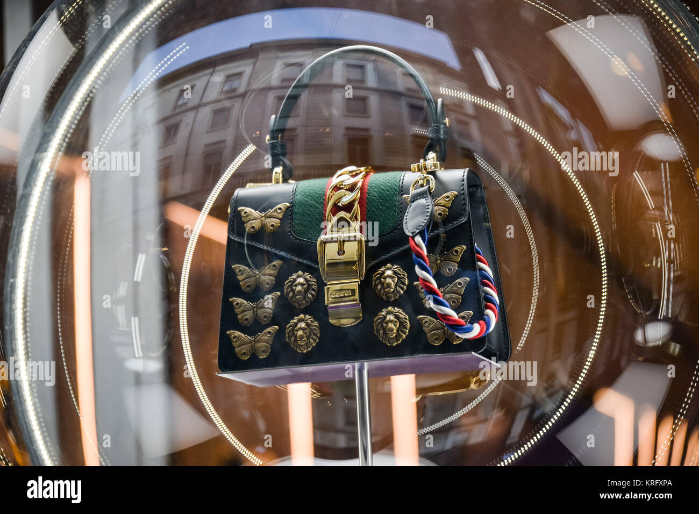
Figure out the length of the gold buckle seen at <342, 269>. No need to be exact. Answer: 10 centimeters.
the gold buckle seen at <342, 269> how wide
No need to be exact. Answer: 4 centimeters.
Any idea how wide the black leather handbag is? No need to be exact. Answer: 25 centimeters.
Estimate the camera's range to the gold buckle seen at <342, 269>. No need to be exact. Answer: 94 centimeters.
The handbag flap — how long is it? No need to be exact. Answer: 22 centimeters.
